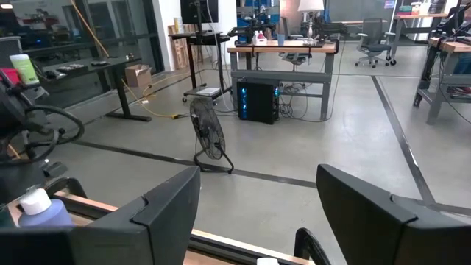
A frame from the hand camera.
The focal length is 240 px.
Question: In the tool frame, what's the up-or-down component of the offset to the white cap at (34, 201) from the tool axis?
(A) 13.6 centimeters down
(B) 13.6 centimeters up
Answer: (A) 13.6 centimeters down

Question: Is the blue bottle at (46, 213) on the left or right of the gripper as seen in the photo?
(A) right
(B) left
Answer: (B) left

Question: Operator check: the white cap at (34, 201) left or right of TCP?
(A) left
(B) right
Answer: (A) left

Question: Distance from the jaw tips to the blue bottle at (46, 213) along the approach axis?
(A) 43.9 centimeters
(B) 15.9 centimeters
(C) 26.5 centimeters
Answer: (B) 15.9 centimeters

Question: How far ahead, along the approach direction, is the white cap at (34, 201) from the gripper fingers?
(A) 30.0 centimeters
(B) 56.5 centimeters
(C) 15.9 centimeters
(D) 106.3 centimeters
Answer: (C) 15.9 centimeters

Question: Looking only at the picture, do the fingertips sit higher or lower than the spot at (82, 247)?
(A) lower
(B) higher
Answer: (B) higher

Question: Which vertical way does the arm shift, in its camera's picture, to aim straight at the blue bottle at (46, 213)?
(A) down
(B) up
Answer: (A) down

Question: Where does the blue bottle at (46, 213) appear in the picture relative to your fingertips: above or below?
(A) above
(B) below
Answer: (B) below

